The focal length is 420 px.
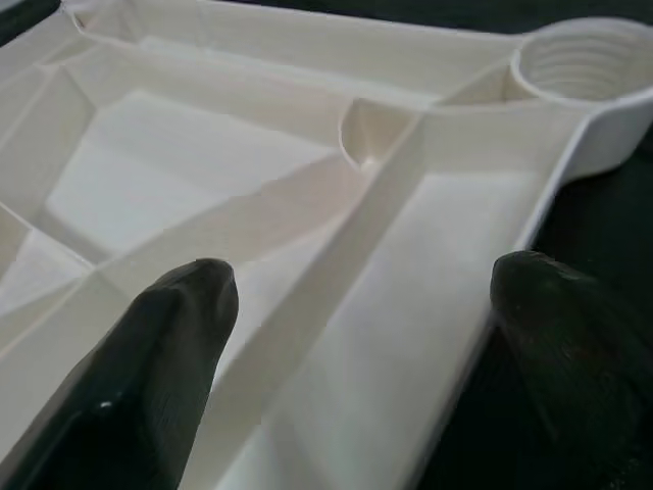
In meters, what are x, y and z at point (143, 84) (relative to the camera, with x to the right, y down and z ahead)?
(-0.121, -0.105, 0.272)

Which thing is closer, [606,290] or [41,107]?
[606,290]

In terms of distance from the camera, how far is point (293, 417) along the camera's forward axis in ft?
0.428

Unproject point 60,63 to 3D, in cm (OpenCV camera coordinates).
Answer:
(-16.7, -11.3, 25.9)

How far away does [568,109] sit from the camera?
14.2 centimetres

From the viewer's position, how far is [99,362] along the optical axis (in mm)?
60

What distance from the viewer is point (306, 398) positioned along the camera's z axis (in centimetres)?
13.3

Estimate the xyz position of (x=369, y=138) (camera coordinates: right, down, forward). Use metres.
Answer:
(0.019, -0.048, 0.191)

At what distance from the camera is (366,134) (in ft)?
0.627

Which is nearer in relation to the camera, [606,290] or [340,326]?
[606,290]

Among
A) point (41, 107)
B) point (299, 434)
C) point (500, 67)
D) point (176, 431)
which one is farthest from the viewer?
point (41, 107)

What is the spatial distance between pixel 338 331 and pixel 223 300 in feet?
0.201

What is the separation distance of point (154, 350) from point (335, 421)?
0.079 meters

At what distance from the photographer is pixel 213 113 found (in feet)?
0.812

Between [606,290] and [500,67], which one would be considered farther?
[500,67]

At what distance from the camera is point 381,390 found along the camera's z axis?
0.412ft

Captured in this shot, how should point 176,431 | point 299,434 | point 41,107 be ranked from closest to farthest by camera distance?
point 176,431 < point 299,434 < point 41,107

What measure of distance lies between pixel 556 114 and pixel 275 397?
0.447 ft

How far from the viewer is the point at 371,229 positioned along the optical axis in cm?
16.1

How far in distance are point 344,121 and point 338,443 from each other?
0.132 m

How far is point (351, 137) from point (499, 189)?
6.9cm

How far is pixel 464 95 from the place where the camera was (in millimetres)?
174

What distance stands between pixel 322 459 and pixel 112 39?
0.934ft
